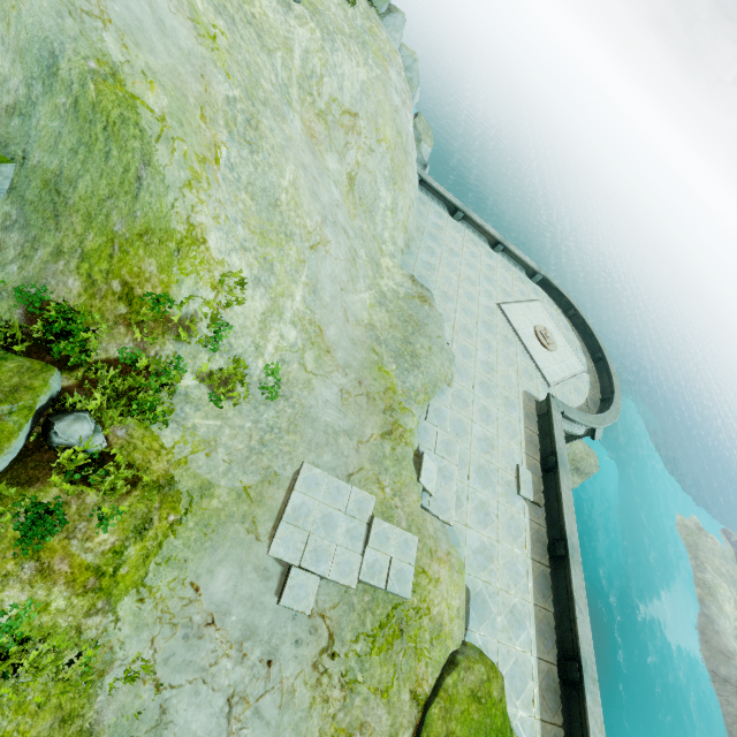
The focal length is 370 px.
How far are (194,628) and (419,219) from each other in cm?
2143

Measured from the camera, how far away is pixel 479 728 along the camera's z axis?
9062 millimetres

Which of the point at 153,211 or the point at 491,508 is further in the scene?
the point at 491,508

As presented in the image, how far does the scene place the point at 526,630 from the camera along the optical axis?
39.6 feet

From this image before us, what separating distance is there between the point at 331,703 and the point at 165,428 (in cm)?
689

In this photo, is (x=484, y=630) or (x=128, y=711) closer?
(x=128, y=711)

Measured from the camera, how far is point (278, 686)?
750 cm

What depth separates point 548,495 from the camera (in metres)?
15.8

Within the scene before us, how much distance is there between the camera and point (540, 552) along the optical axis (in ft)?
46.3

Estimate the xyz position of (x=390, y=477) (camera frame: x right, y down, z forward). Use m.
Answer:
(0.70, 3.37, 11.41)

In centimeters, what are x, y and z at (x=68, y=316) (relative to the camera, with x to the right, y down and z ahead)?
(-633, -111, 777)

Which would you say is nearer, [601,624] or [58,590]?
[58,590]

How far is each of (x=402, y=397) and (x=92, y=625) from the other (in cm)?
984

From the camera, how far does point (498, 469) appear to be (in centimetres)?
1509

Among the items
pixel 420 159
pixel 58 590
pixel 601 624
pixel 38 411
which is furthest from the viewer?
pixel 601 624

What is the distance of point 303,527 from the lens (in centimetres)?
912

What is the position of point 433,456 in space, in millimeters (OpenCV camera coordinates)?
(2364, 3201, 13391)

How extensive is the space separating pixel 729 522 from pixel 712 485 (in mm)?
8904

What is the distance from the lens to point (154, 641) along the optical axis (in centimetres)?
691

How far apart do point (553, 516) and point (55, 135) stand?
18721mm

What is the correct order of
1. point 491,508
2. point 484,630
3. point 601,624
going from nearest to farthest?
1. point 484,630
2. point 491,508
3. point 601,624

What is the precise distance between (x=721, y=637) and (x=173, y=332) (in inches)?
2059

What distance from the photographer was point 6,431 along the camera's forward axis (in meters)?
6.22
